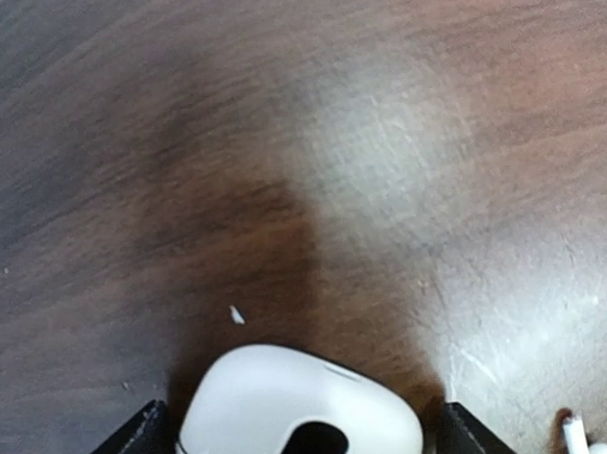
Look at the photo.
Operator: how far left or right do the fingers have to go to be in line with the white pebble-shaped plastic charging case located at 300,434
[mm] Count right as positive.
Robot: -1
